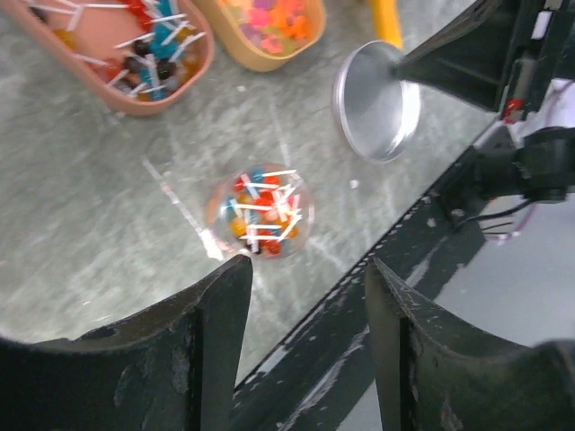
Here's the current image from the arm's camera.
**Question:** How far off is the spot at pixel (26, 34) from the spot at pixel (331, 39), in millimeters? Just the number.
**Answer:** 284

**Question:** Estimate depth: the spot at pixel (117, 285). Use millimeters. Just the number.
**Answer:** 327

**Question:** I want to know how far the spot at pixel (438, 381) is from the camera. Use millimeters. Just the number.
**Answer:** 52

**Question:** When you look at this photo, can you tell me which of the two, the spot at pixel (554, 213) or the spot at pixel (331, 39), is positioned farther away from the camera that took it?
**Answer:** spot at pixel (554, 213)

